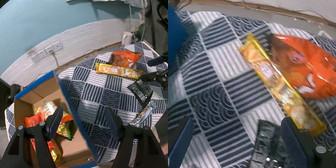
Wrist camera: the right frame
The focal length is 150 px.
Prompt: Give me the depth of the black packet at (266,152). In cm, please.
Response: Around 22.3 centimetres

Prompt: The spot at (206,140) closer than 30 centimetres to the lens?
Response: Yes

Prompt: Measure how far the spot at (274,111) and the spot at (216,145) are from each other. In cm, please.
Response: Around 12.1 centimetres

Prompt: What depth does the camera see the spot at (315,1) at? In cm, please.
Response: Around 67.3 centimetres

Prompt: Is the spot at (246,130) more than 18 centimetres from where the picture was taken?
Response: Yes

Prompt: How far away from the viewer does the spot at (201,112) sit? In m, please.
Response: Around 0.261 metres

